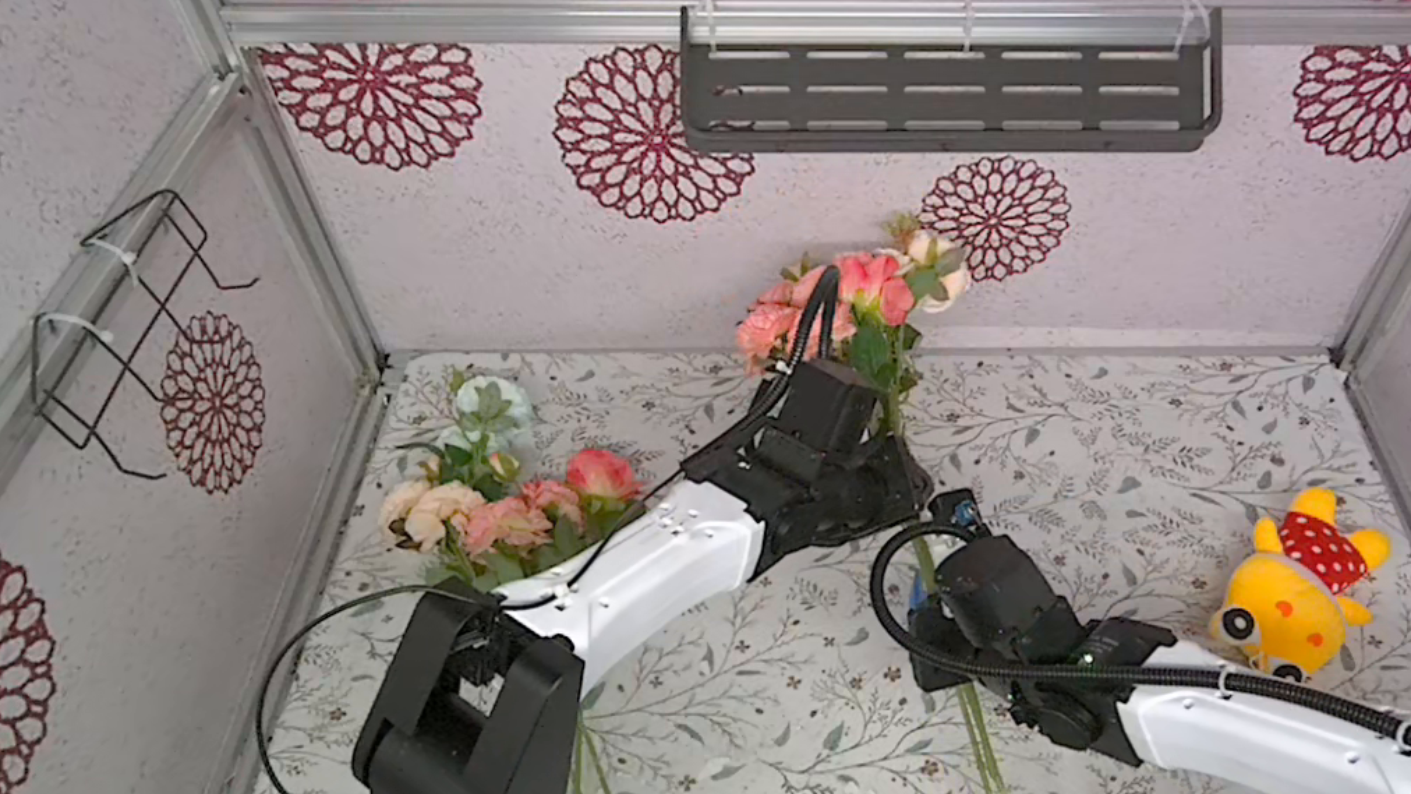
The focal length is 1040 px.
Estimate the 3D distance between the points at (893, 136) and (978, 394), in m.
0.356
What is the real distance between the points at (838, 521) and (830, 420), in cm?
10.0
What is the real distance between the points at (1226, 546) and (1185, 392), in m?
0.220
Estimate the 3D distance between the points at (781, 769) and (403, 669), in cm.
46.9
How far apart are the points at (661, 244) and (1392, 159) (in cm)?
78.2
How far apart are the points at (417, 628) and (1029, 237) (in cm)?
85.6
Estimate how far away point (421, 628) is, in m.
0.515
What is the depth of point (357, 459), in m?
1.174
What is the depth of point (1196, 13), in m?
0.932
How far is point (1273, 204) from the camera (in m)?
1.131
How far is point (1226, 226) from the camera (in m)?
1.153
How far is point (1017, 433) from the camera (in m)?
1.173
